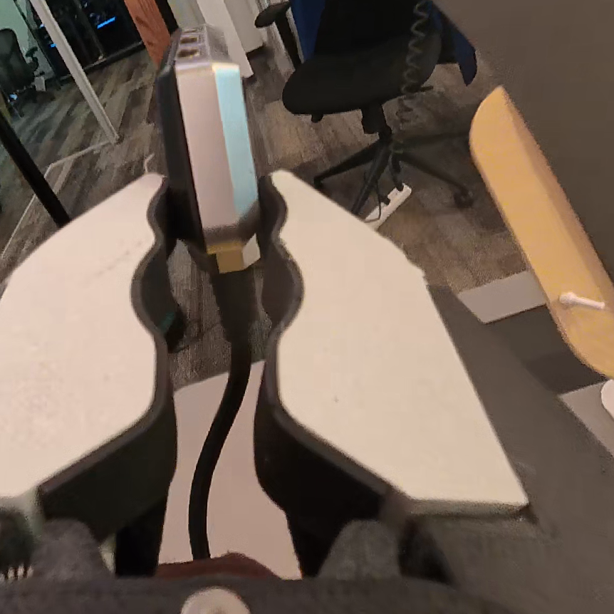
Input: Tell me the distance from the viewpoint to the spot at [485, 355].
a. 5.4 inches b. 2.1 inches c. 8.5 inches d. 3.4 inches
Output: d
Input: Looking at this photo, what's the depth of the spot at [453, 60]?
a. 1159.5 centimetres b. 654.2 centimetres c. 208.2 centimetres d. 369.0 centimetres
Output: c
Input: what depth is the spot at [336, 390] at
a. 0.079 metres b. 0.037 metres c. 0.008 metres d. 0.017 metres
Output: a
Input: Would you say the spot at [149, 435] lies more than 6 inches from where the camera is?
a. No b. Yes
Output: a
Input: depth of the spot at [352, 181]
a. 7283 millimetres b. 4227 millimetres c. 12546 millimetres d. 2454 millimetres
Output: d
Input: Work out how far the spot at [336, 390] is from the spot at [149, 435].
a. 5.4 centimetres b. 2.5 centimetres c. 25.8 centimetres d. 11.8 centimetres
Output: b
